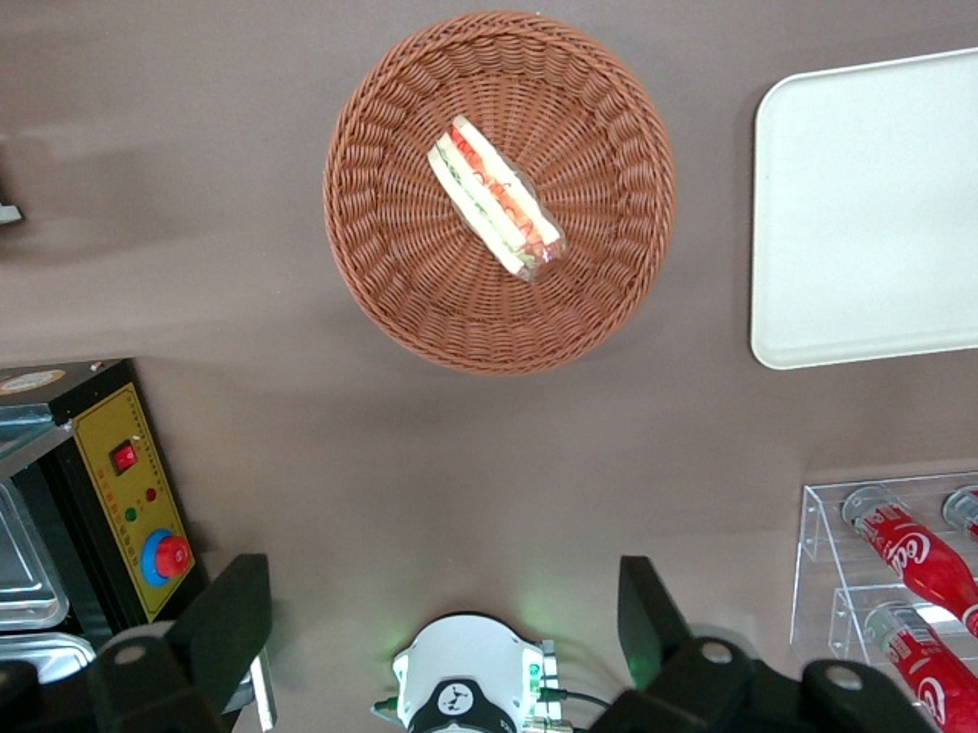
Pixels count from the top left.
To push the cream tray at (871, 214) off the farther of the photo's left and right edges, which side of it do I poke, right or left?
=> Right
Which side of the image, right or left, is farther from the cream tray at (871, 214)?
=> Left
